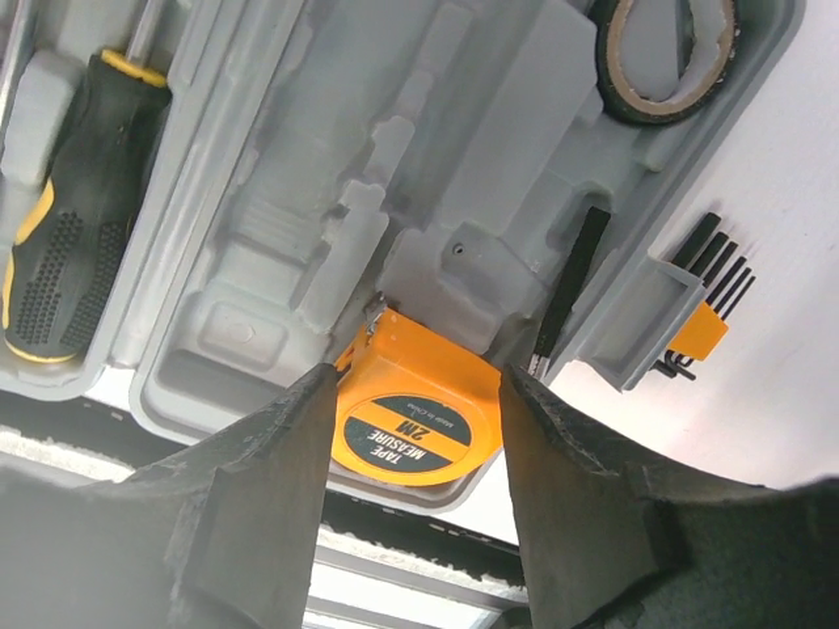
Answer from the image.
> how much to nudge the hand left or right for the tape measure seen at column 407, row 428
Maybe 0.3 cm left.
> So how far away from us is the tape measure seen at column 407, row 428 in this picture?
That's 16.1 cm.
